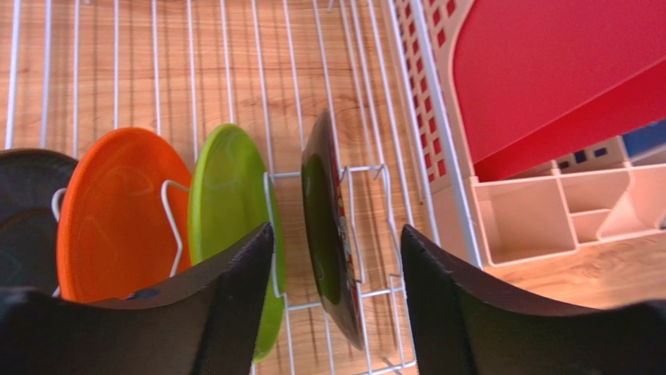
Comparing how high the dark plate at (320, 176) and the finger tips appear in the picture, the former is higher.
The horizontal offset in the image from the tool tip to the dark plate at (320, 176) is 9 millimetres to the left.
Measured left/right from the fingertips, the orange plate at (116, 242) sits 110 millimetres to the left.
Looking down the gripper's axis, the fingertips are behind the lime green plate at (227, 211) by 34 millimetres.
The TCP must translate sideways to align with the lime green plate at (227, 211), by 63 millimetres to the left.
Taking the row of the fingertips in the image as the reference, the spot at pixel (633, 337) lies below it.
